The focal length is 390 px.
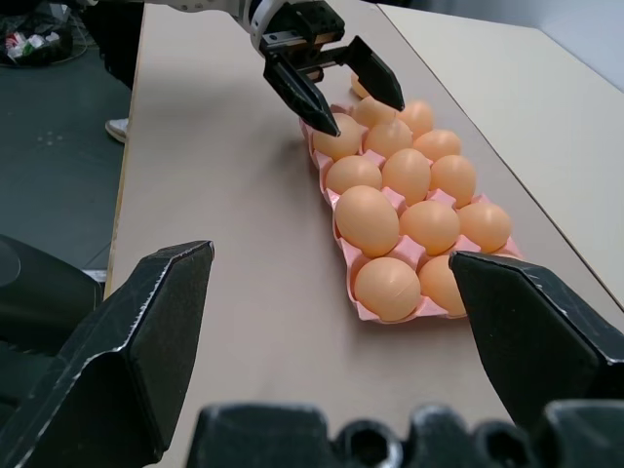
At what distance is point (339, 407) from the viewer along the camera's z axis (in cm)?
21.1

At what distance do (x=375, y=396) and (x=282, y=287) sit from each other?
0.291 feet

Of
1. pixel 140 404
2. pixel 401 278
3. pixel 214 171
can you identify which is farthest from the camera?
pixel 214 171

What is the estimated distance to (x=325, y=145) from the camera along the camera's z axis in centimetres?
30.5

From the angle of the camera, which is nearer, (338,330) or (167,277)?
(167,277)

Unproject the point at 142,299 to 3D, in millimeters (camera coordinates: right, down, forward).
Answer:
(-28, 11, 64)

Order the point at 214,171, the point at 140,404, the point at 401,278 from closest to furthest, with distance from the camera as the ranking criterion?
the point at 140,404
the point at 401,278
the point at 214,171

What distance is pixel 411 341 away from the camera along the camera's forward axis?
0.818 ft

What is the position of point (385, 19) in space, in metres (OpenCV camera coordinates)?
(0.134, -0.367, 0.657)

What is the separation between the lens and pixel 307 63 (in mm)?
314

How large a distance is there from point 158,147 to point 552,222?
36.8 centimetres

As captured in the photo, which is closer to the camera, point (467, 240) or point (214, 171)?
point (467, 240)

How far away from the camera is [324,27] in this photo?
292 millimetres

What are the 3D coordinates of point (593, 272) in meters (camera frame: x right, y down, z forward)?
(0.245, 0.034, 0.327)

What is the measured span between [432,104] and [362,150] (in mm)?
195

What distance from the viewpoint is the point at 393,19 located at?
66.5 centimetres

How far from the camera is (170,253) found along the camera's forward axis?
0.083 meters

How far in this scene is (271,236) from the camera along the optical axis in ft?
0.934

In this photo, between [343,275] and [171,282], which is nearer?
[171,282]

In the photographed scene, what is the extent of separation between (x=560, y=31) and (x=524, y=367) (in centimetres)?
89.2

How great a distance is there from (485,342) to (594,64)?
0.815 m

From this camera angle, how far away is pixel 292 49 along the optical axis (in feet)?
0.953

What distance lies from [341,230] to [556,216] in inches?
9.59
